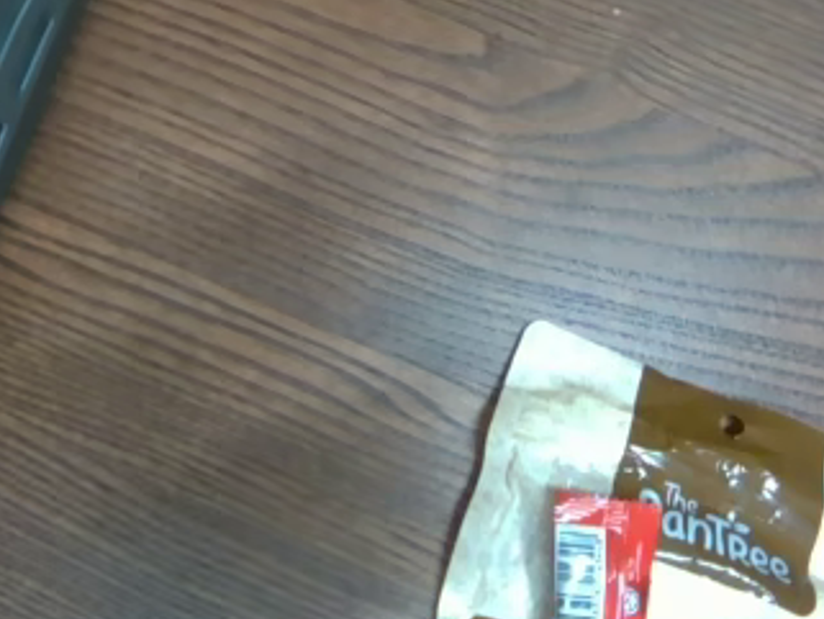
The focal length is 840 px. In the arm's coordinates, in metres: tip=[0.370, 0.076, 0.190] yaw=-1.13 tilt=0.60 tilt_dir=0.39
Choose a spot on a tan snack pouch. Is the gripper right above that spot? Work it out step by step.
Tan snack pouch: pixel (604, 427)
Spot straight below the gripper: (361, 436)
Offset right in the image ≈ 0.081 m
Offset up in the image ≈ 0.004 m
Image right, in the arm's axes = (cos(yaw), sin(yaw)) = (cos(-1.13), sin(-1.13)) = (0.427, -0.904)
Image up, in the arm's axes = (-sin(yaw), cos(yaw)) = (0.904, 0.427)
Move = offset right × image right + offset up × image up = 0.081 × (0.427, -0.904) + 0.004 × (0.904, 0.427) = (0.038, -0.072) m
New position = tip + move = (0.370, 0.076) + (0.038, -0.072) = (0.408, 0.004) m
Distance to move = √(0.038² + (-0.072)²) = 0.081 m
Lined up (within 0.02 m)? 0.081 ≥ 0.02, so no
